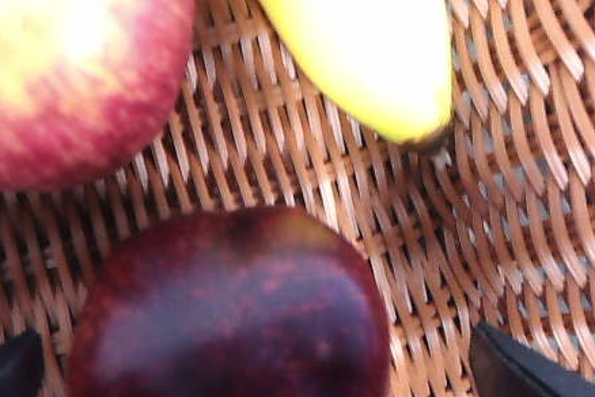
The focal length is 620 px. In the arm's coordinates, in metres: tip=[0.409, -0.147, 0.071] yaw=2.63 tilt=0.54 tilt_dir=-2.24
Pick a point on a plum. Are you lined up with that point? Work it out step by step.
Plum: at (231, 360)
Going straight down, the gripper lands at: (263, 343)
Error right in the picture: about -0.007 m
Error up in the picture: about -0.002 m
Picture right, in the arm's axes = (cos(yaw), sin(yaw)) = (cos(2.63), sin(2.63)) = (-0.872, 0.490)
Picture up, in the arm's axes = (-sin(yaw), cos(yaw)) = (-0.490, -0.872)
Move = error right * picture right + error up * picture up = -0.007 * (-0.872, 0.490) + (-0.002) * (-0.490, -0.872) = (0.007, -0.002) m
Goal = tip + move = (0.409, -0.147) + (0.007, -0.002) = (0.416, -0.149) m
Distance to move = sqrt(0.007^2 + (-0.002)^2) = 0.007 m
Lined up (within 0.02 m)? 0.007 < 0.02, so yes
